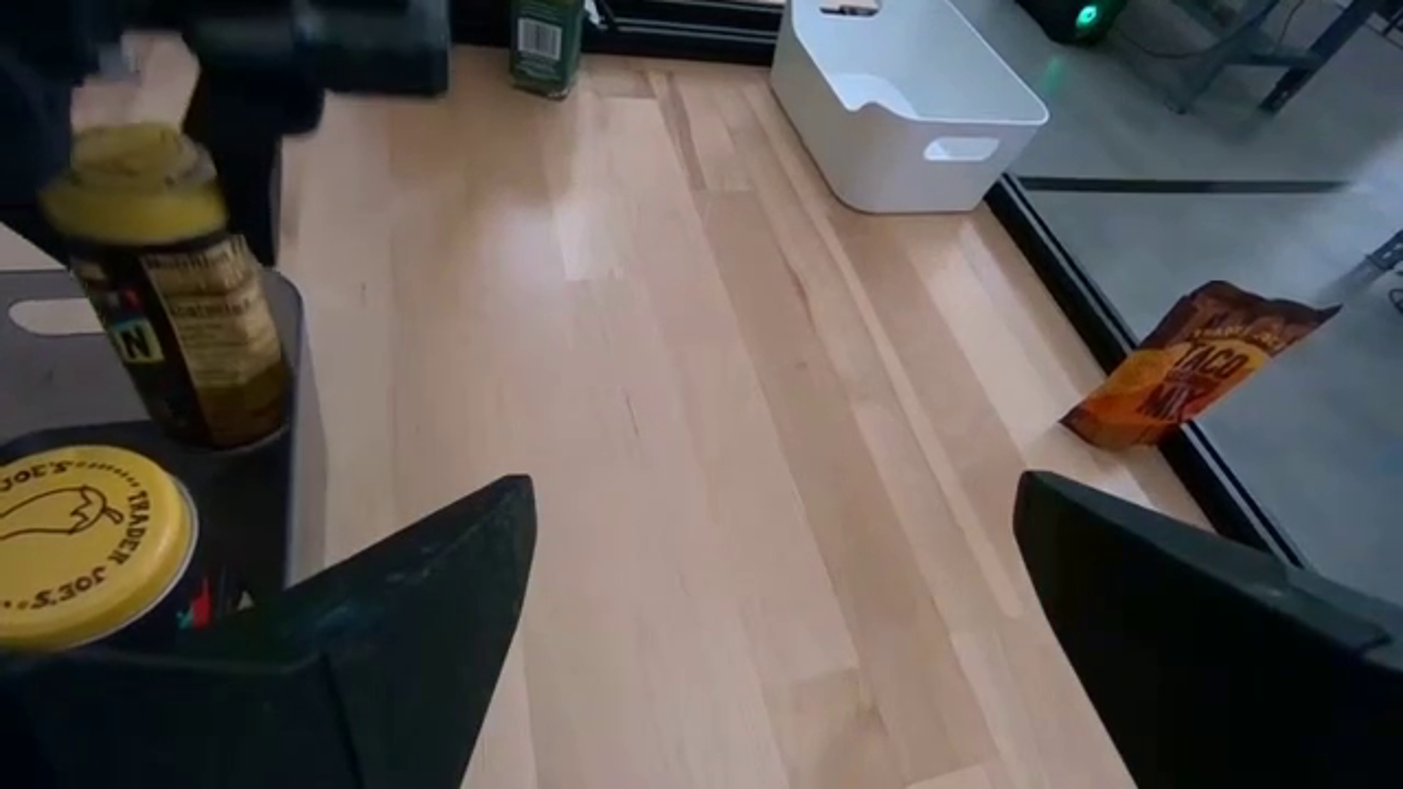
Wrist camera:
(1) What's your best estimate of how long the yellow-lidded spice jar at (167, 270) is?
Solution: That's around 11.1 cm.
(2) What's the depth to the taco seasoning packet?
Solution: Depth: 35.0 cm.
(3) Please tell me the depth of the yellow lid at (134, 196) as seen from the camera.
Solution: Maybe 18.3 cm.
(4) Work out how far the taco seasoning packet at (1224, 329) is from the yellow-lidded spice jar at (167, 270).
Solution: Somewhere around 43.8 cm.
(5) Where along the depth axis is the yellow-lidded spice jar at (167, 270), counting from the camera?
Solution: About 19.8 cm.
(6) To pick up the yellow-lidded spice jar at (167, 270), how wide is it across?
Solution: The yellow-lidded spice jar at (167, 270): about 4.6 cm.
